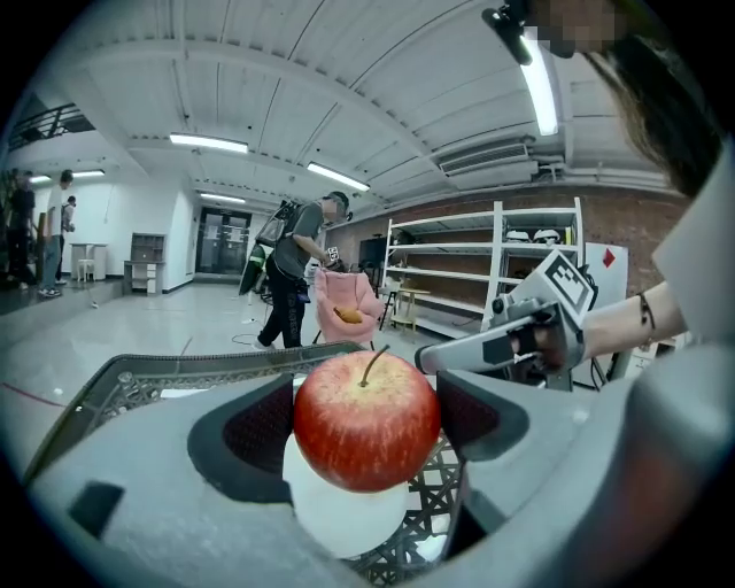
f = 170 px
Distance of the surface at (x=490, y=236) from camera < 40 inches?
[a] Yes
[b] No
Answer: [b]
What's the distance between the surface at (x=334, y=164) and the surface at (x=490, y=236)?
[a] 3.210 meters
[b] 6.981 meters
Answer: [a]
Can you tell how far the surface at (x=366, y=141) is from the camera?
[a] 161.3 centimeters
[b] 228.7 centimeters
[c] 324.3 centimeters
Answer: [b]
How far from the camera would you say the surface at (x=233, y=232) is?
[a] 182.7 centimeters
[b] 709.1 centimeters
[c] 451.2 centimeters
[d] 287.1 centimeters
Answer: [c]
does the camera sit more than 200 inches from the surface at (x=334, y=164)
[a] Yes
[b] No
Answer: [b]
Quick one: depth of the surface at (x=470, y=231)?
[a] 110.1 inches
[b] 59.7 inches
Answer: [a]
